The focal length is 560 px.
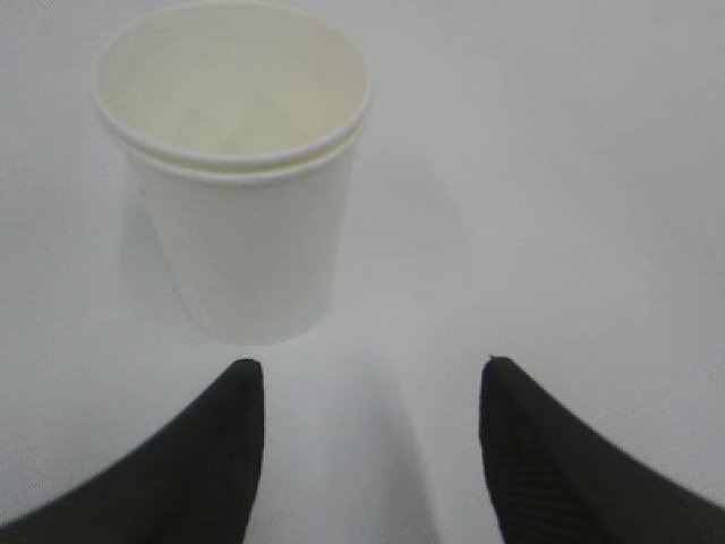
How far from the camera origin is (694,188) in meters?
0.250

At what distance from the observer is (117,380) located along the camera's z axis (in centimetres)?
16.7

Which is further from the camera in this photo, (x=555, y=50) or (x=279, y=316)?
(x=555, y=50)

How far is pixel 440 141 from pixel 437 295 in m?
0.096

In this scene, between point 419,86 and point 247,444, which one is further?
point 419,86

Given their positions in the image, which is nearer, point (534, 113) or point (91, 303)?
point (91, 303)

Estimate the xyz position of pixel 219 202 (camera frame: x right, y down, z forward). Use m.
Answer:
(-0.034, -0.012, 0.131)

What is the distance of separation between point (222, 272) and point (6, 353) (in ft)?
0.245

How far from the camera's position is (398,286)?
20.0 cm

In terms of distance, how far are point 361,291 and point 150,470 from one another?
0.125 meters

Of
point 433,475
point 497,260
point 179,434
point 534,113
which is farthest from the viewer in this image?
point 534,113

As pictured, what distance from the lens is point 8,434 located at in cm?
15.3

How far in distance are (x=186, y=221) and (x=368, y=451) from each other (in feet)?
0.261

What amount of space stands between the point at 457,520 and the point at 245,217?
0.309 ft

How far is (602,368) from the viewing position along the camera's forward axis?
180 mm

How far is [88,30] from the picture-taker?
1.045ft

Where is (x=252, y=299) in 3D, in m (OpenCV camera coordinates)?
(-0.033, 0.014, 0.167)

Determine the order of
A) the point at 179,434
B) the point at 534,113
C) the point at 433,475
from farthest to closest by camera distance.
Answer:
the point at 534,113 → the point at 433,475 → the point at 179,434

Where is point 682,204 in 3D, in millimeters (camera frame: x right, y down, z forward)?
(137, -21, 241)

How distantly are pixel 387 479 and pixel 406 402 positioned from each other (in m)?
0.024

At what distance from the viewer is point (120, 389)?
16.5 centimetres

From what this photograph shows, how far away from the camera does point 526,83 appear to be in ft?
1.009

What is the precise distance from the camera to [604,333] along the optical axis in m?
0.190
